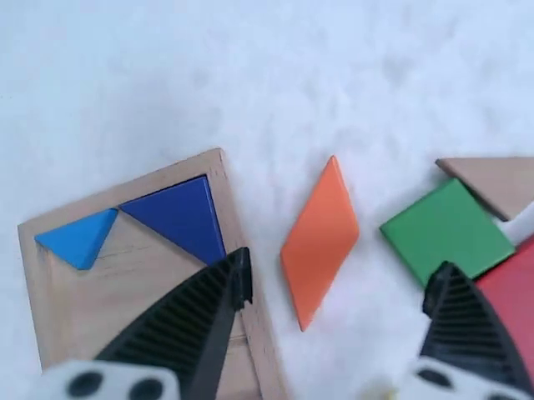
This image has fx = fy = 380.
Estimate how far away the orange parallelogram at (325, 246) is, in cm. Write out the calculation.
Actual size ~ 2.4 cm
Opposite edges: (292, 229), (344, 257)
Apparent size = sqrt((344 - 292)**2 + (257 - 229)**2) = 59 px
Distance from the camera = focal length * actual size / apparent size = 380 * 2.4 / 59 = 15.5 cm
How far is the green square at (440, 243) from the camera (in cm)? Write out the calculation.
Actual size ~ 3.4 cm
Opposite edges: (408, 266), (486, 213)
Apparent size = sqrt((486 - 408)**2 + (266 - 213)**2) = 94 px
Distance from the camera = focal length * actual size / apparent size = 380 * 3.4 / 94 = 13.7 cm
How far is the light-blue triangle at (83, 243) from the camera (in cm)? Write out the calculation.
Actual size ~ 2.3 cm
Opposite edges: (75, 221), (91, 265)
Apparent size = sqrt((91 - 75)**2 + (265 - 221)**2) = 47 px
Distance from the camera = focal length * actual size / apparent size = 380 * 2.3 / 47 = 18.6 cm
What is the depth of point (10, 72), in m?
0.21
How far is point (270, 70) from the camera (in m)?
0.17
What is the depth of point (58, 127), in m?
0.20
